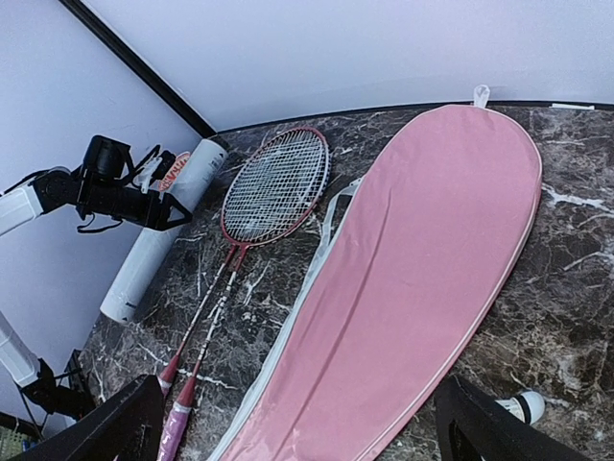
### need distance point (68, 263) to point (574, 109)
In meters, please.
Straight line: 1.029 meters.

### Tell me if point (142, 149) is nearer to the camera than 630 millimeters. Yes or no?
no

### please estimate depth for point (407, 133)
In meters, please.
0.406 meters.

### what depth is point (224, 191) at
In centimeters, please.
The camera is 64.2 centimeters from point (224, 191).

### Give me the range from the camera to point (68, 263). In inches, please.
27.0 inches.

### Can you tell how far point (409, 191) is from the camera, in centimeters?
About 36.5 centimeters.

